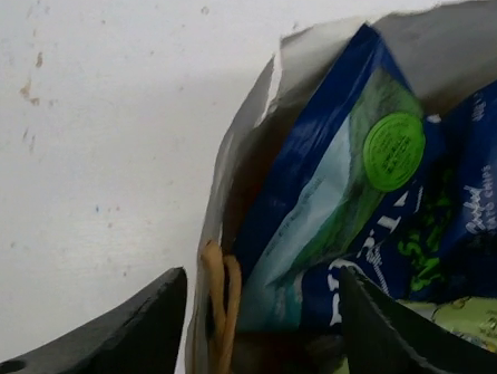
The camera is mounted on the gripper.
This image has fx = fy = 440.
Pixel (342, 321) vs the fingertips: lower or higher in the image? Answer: lower
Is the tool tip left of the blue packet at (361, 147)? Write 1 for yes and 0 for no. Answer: 1
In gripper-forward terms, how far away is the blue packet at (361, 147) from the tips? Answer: 3.0 centimeters
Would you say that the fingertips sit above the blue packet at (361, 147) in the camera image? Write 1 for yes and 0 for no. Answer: 0
